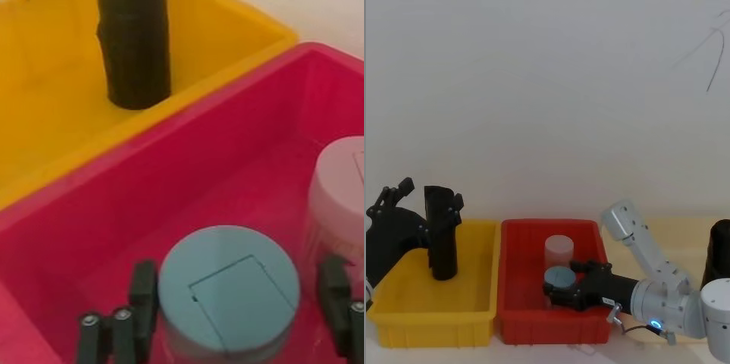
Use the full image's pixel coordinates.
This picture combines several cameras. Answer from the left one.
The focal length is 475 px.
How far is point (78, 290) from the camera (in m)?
0.248
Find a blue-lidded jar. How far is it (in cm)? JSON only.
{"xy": [228, 286], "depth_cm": 16.3}
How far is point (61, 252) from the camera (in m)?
0.227
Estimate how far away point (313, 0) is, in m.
0.374
